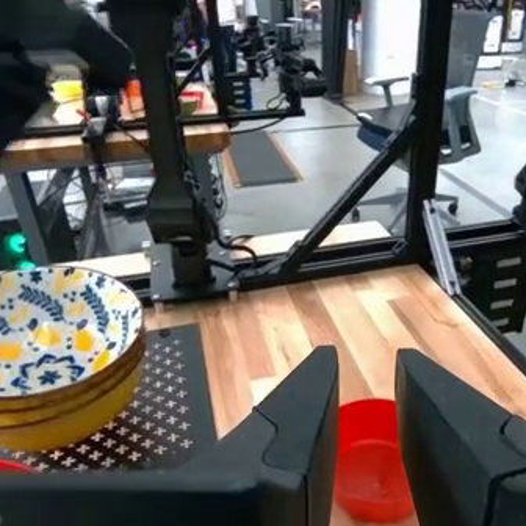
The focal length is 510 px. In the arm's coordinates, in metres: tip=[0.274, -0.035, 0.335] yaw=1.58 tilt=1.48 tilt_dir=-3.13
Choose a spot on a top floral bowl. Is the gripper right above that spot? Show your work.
Top floral bowl: at (32, 331)
Where the gripper would land: below the image
Error right in the image: about -0.223 m
Error up in the image: about 0.210 m
Image right, in the arm's axes = (cos(yaw), sin(yaw)) = (cos(1.58), sin(1.58)) = (-0.009, 1.000)
Image up, in the arm's axes = (-sin(yaw), cos(yaw)) = (-1.000, -0.009)
Move = error right * image right + error up * image up = -0.223 * (-0.009, 1.000) + 0.210 * (-1.000, -0.009) = (-0.208, -0.225) m
Target = tip + move = (0.274, -0.035) + (-0.208, -0.225) = (0.066, -0.260) m
Length of the move = sqrt((-0.208)^2 + (-0.225)^2) = 0.306 m
Lined up (within 0.02 m)? 0.306 >= 0.02, so no
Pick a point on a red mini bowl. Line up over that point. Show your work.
Red mini bowl: at (373, 482)
Where the gripper would land: below the image
Error right in the image: about 0.013 m
Error up in the image: about 0.263 m
Image right, in the arm's axes = (cos(yaw), sin(yaw)) = (cos(1.58), sin(1.58)) = (-0.009, 1.000)
Image up, in the arm's axes = (-sin(yaw), cos(yaw)) = (-1.000, -0.009)
Move = error right * image right + error up * image up = 0.013 * (-0.009, 1.000) + 0.263 * (-1.000, -0.009) = (-0.263, 0.011) m
Target = tip + move = (0.274, -0.035) + (-0.263, 0.011) = (0.011, -0.024) m
Length of the move = sqrt((-0.263)^2 + 0.011^2) = 0.263 m
Lined up before the move (within 0.02 m)? 0.263 >= 0.02, so no
